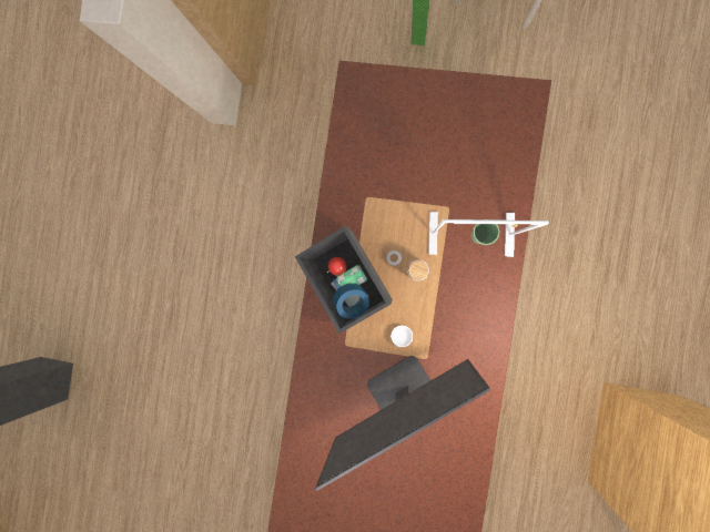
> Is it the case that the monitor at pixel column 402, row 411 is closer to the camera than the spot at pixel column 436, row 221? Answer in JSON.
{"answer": true}
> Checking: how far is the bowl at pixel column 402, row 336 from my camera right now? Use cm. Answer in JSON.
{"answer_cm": 151}
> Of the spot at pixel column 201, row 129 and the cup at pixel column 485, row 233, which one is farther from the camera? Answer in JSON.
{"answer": "spot at pixel column 201, row 129"}
